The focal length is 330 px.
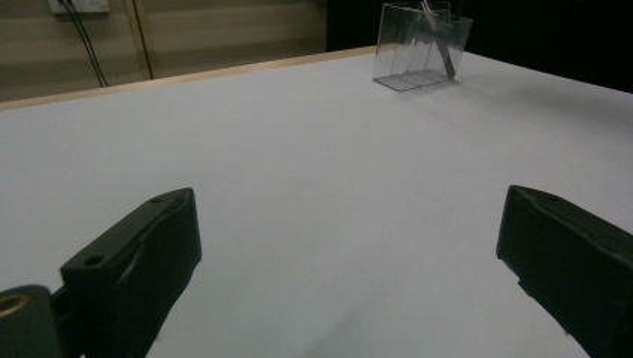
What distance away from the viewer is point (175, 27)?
1362 mm

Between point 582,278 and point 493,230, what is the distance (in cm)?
17.4

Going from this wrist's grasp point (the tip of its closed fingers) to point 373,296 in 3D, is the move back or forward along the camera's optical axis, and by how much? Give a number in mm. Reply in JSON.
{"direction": "forward", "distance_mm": 67}

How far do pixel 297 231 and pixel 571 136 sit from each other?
345 mm

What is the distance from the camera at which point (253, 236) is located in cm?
21.0

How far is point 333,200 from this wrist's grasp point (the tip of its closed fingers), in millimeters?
131

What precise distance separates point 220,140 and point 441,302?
8.96 inches

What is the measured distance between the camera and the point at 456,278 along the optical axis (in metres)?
0.194

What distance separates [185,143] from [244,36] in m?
1.455

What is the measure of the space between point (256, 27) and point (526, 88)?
4.585 feet

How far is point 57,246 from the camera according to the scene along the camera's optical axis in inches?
7.57

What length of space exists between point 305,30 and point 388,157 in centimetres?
167.0

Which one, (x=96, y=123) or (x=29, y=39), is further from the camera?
(x=29, y=39)

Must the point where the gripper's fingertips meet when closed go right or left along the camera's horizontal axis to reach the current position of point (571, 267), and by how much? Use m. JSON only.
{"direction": "right", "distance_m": 0.048}

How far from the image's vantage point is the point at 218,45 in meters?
1.514

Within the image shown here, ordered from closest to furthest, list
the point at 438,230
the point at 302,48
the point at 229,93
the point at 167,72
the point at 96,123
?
the point at 438,230 → the point at 96,123 → the point at 229,93 → the point at 167,72 → the point at 302,48

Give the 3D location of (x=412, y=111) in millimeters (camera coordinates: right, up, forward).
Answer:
(115, 82, 389)

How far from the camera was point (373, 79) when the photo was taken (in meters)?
0.463

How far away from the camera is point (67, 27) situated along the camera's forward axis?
111.9 centimetres

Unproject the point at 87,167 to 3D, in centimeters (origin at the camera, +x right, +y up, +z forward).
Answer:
(-18.3, 0.9, 25.6)

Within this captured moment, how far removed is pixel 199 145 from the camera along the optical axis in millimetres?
294

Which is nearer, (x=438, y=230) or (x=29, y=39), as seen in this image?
(x=438, y=230)

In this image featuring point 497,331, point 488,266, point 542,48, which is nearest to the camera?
point 497,331

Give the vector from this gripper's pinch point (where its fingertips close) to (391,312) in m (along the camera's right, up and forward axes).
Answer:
(0.030, -0.064, 0.059)

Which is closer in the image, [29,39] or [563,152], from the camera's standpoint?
[563,152]

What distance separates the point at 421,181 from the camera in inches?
10.75

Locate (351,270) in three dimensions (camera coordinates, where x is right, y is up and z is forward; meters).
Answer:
(0.020, -0.054, 0.193)
